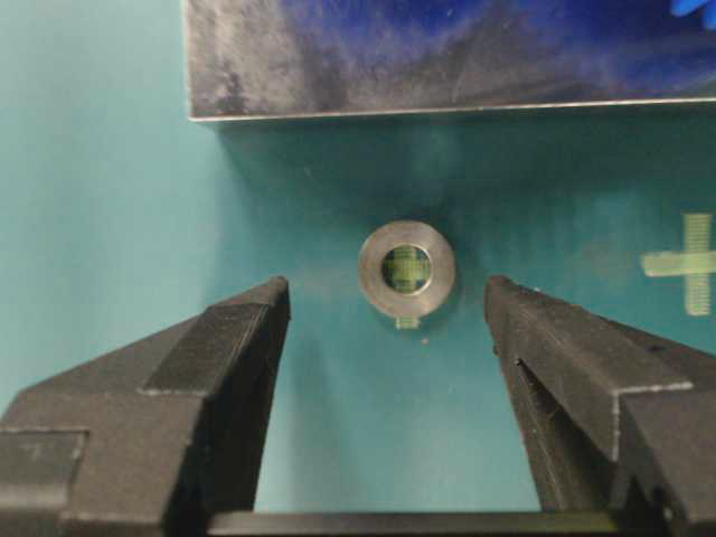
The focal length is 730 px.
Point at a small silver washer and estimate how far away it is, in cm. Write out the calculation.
Location: (405, 269)
Edge pixels: (407, 220), (407, 317)
Size in pixels = 317 - 220 = 97 px
Real size ≈ 2.3 cm
Distance = focal length * real size / size in pixels = 730 * 2.3 / 97 = 17.3 cm
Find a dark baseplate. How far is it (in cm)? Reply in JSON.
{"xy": [448, 55], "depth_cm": 15.1}
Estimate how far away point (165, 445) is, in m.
0.082
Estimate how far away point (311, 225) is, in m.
0.179
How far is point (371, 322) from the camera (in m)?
0.181
